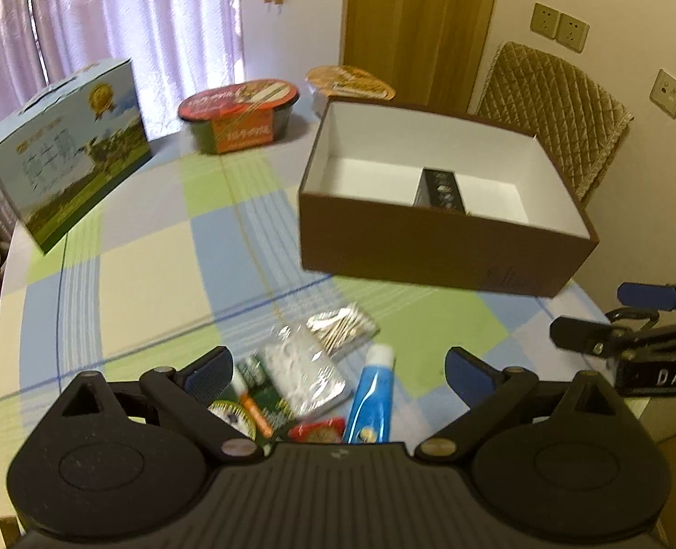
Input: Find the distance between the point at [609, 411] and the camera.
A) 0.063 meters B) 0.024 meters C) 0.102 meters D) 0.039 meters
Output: A
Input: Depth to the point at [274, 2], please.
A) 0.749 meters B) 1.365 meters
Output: A
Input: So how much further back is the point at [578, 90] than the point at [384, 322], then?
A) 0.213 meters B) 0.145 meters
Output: A
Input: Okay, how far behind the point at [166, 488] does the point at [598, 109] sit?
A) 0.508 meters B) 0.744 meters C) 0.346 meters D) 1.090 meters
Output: A
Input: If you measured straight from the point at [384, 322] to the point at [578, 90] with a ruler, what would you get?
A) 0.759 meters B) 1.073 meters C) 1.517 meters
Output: A
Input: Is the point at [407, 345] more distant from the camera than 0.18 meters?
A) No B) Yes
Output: B
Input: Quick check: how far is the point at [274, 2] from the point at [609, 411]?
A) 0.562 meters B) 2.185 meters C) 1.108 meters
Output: C
